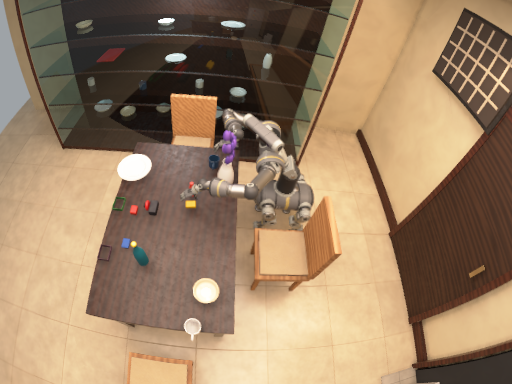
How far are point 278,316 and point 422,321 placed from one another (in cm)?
156.9

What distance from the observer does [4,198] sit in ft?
7.048

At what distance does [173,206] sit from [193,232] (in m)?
0.250

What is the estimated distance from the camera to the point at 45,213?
7.225ft

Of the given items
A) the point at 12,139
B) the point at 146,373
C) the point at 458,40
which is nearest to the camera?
the point at 146,373

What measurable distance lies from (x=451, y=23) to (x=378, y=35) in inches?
39.56

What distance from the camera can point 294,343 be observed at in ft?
6.398

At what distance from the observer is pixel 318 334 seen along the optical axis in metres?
2.023

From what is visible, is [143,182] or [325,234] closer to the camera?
[325,234]

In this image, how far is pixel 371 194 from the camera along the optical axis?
317.0cm

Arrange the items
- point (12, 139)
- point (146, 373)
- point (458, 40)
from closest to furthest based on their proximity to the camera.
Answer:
point (146, 373) < point (458, 40) < point (12, 139)

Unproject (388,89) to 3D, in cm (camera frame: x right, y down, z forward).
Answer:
(185.8, -143.7, 306.2)

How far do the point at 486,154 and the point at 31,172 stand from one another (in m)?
4.956

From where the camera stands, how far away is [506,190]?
4.189 ft

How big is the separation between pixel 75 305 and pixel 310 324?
216.3 centimetres

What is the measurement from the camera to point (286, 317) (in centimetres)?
208.9

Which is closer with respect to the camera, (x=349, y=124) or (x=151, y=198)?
(x=151, y=198)

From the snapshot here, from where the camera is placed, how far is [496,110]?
130.7cm

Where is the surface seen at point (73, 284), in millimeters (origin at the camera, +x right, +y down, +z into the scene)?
(-1713, 868, 1868)

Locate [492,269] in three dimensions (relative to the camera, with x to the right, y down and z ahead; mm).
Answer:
(1837, 602, 1319)

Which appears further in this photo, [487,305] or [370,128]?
[370,128]

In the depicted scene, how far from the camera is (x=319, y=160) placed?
337.7cm

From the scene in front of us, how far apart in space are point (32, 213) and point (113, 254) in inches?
72.14
